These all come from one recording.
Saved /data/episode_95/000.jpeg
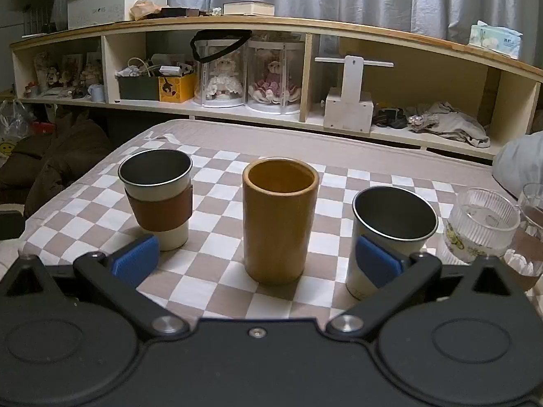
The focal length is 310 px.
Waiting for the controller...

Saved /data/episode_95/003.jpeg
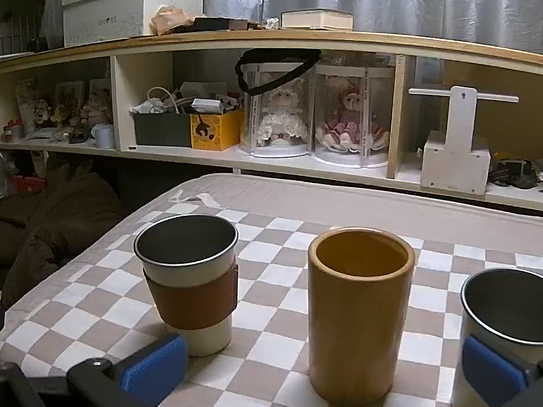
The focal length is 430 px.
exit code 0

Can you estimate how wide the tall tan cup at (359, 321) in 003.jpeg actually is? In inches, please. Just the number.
2.6

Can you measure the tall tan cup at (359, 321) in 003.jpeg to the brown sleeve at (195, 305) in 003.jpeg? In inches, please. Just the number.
5.2

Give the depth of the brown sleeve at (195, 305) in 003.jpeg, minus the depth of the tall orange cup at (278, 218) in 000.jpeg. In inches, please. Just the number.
2.0

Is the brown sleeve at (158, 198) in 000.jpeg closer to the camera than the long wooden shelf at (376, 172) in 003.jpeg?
yes

